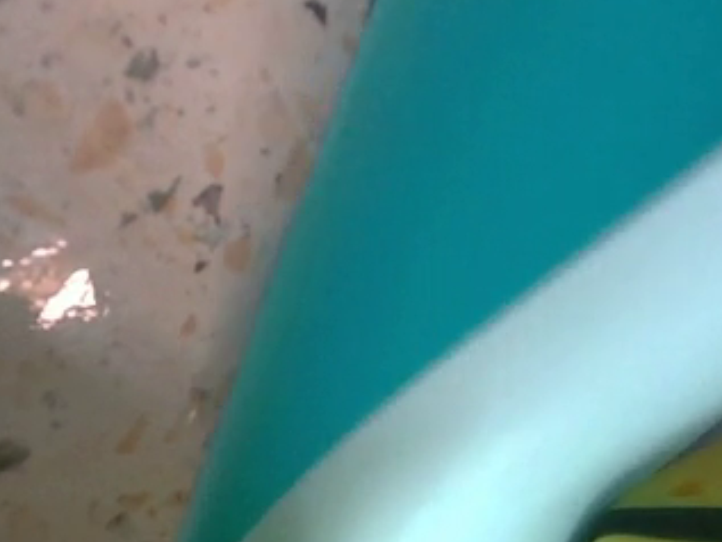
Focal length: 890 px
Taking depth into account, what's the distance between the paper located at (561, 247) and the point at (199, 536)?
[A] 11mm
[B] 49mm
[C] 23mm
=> B
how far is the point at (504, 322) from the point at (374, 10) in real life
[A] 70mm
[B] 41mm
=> B
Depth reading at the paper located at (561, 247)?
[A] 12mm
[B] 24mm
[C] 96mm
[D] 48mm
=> C
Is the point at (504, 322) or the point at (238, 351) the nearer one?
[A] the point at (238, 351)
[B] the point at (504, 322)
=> A
